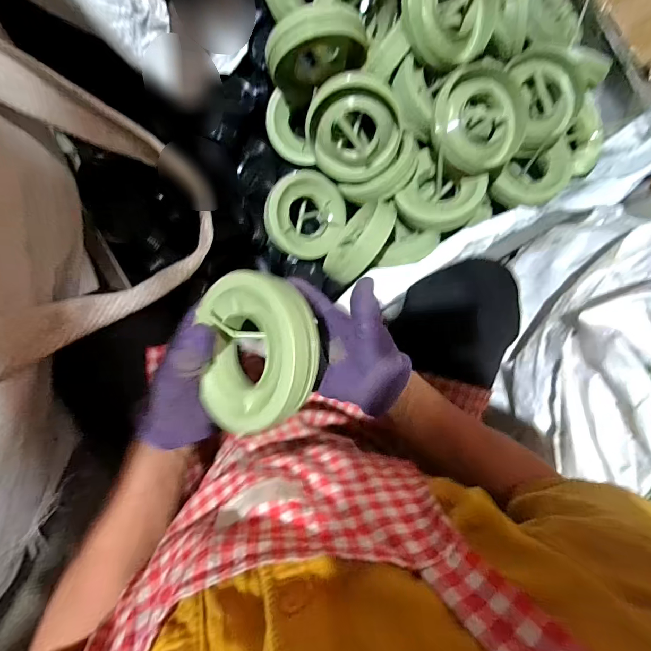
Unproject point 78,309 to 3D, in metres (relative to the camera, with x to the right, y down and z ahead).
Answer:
(-0.249, -0.016, 0.376)

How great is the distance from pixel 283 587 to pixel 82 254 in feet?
1.458

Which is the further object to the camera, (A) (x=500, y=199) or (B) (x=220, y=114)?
(A) (x=500, y=199)

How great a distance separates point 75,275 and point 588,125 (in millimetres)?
862

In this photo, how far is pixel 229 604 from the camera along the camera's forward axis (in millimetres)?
208

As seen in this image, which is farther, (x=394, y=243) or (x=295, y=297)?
(x=394, y=243)

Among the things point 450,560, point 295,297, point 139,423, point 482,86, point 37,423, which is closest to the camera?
point 450,560

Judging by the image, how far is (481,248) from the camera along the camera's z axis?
590 millimetres

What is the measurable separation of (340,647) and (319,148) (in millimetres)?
568

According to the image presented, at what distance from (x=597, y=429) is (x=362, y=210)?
0.449 meters

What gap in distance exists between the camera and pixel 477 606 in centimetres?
17.5

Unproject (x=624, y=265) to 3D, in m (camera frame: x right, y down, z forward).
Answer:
(0.439, -0.088, 0.546)

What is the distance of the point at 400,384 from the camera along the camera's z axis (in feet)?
1.158

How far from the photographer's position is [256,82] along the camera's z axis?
0.586m

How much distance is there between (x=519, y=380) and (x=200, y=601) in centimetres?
51.9

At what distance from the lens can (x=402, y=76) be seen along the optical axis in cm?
50.6

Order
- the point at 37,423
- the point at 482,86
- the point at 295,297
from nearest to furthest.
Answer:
the point at 295,297 → the point at 37,423 → the point at 482,86

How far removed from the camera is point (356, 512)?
9.96 inches

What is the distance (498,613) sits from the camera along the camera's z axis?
16.9 centimetres

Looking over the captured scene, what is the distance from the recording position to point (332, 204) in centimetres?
61.5

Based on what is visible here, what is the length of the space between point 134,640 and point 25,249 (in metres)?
0.349

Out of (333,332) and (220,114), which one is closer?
(333,332)

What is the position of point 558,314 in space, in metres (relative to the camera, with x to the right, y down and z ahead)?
(0.339, -0.017, 0.542)
